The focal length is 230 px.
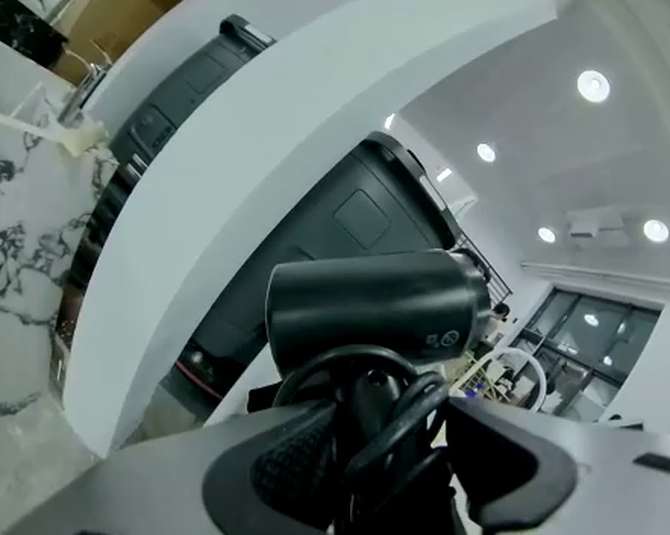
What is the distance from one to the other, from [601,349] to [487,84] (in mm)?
6045

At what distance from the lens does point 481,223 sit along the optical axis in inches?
219.00

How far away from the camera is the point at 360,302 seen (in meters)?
0.112

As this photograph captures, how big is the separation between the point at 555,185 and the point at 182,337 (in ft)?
20.406

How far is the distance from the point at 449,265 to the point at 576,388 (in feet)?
19.043

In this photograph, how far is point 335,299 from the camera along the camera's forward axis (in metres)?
0.113

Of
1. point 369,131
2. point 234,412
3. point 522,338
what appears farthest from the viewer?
point 522,338

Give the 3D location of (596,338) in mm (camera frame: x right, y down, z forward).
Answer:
(5532, 1497, 2753)

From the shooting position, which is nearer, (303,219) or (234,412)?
(234,412)

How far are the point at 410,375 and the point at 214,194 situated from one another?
1.371 feet

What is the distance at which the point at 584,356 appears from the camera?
2.823 metres

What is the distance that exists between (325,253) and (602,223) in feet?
19.288

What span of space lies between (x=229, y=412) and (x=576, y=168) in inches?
226.97

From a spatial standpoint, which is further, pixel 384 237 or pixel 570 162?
pixel 570 162

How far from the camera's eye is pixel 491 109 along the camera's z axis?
3529 millimetres

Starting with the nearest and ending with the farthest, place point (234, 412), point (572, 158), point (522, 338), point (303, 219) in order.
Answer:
point (234, 412), point (303, 219), point (572, 158), point (522, 338)

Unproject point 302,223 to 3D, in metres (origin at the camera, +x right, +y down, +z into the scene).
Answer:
(-0.097, -0.129, 0.686)

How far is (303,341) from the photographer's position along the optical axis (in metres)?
0.112

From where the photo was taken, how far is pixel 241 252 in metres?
0.557

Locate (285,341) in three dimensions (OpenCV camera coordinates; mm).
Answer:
(-25, 37, 113)

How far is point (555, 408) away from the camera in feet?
9.049

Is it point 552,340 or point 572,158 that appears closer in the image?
point 572,158

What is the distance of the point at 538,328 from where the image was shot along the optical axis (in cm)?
460.4
